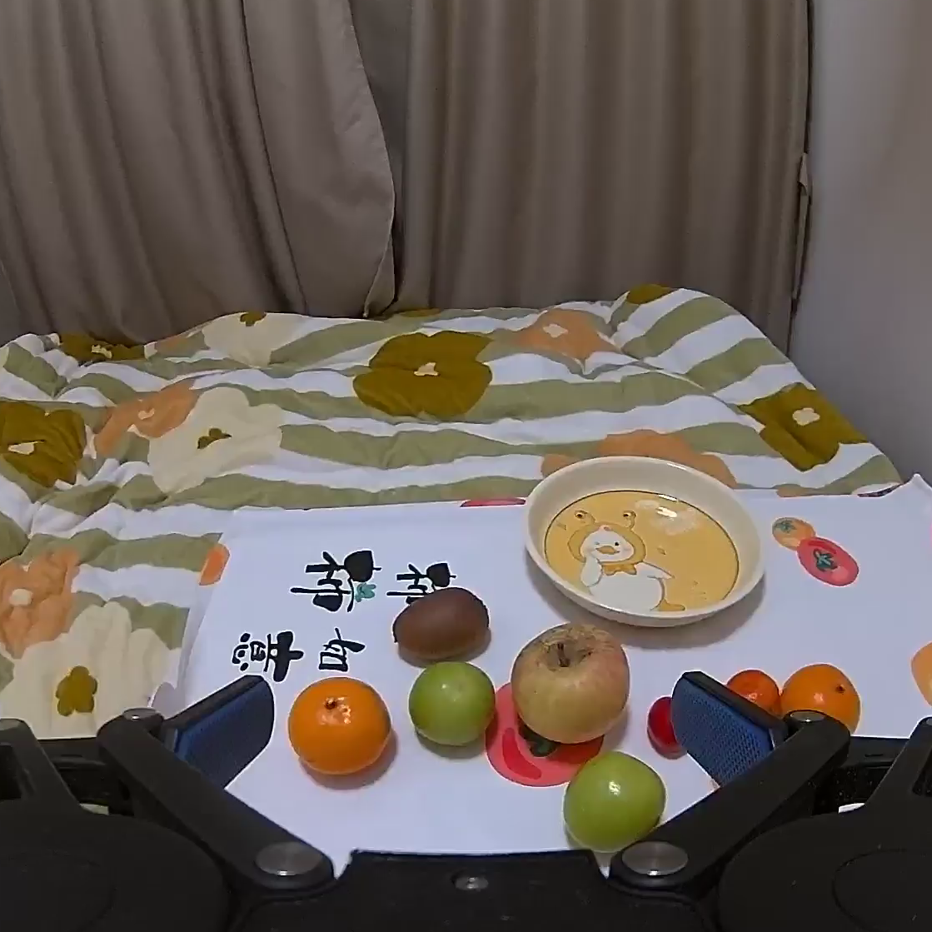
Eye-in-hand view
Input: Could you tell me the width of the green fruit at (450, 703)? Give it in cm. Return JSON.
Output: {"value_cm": 5}
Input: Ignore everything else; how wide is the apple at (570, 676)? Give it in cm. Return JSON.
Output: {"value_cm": 7}
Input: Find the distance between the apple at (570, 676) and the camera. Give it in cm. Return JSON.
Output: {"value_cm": 34}
